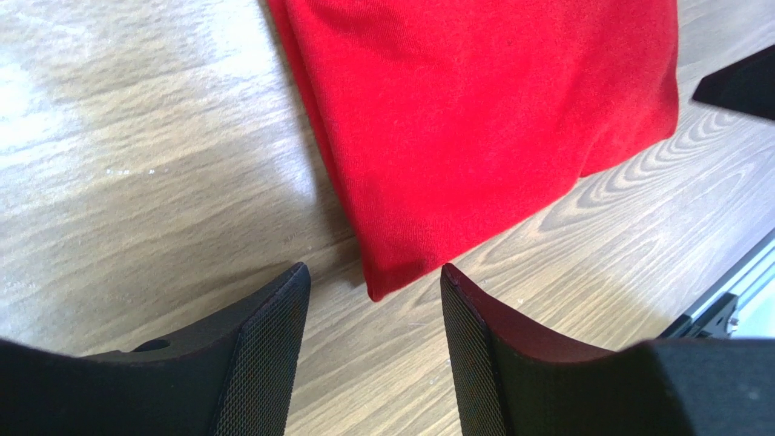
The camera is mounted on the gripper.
axial distance tip to the red cloth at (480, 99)	7 cm
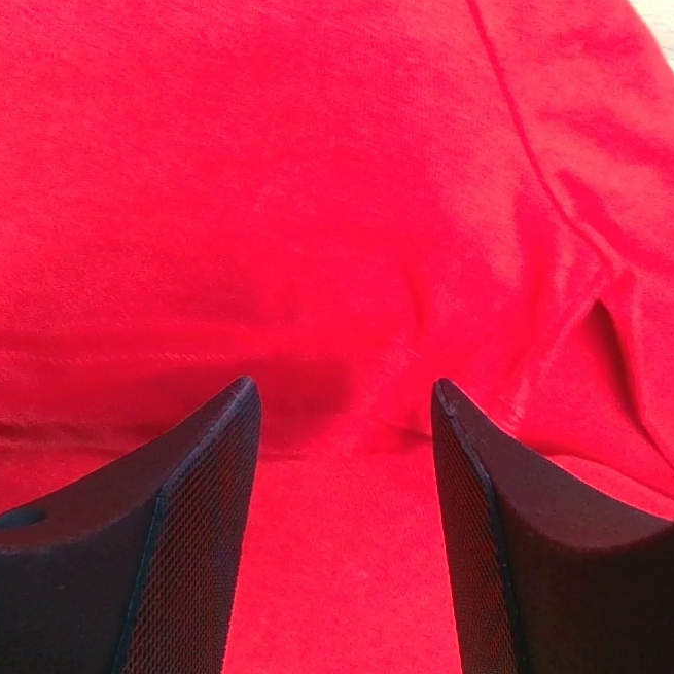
axial distance tip to the red cloth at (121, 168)	5 cm
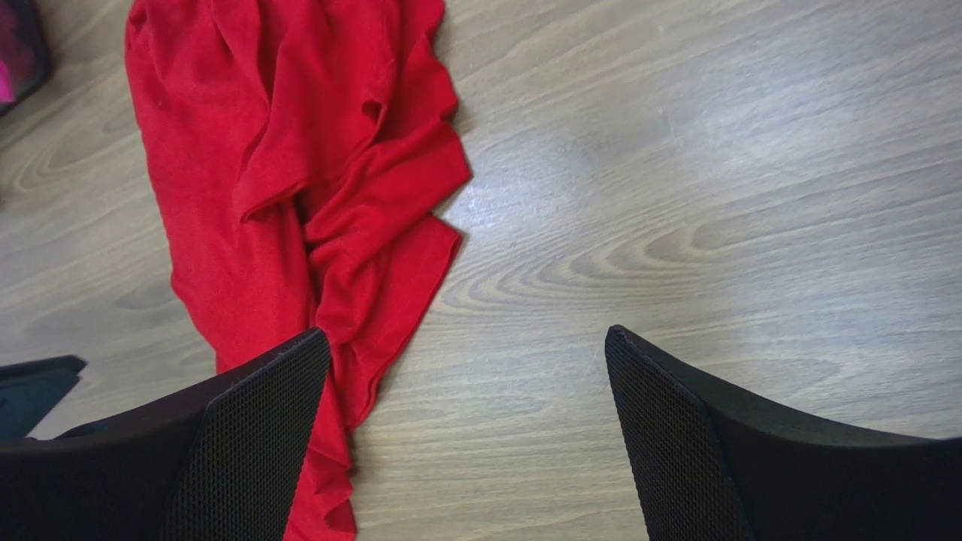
axial distance tip to the red cloth at (295, 100)	19 cm
